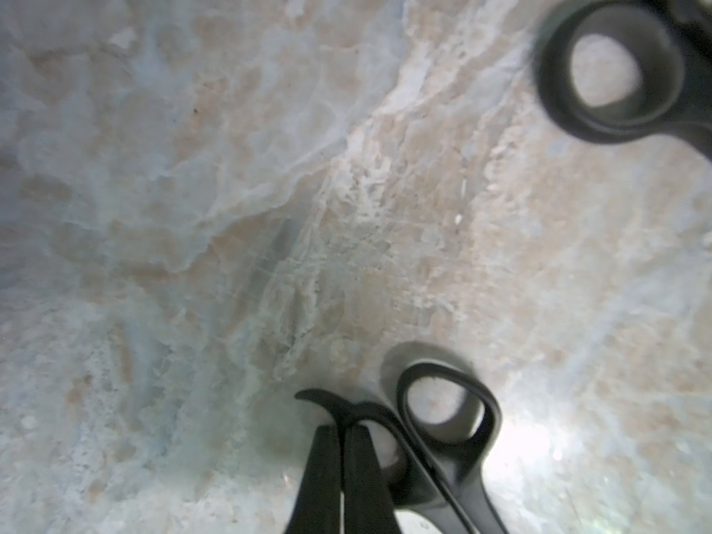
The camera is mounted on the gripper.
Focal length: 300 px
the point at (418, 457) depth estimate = 9.6 centimeters.
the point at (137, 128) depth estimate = 9.0 centimeters.
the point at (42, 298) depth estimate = 9.3 centimeters.
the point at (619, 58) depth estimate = 8.9 centimeters.
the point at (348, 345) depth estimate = 9.5 centimeters.
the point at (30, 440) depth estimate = 9.7 centimeters.
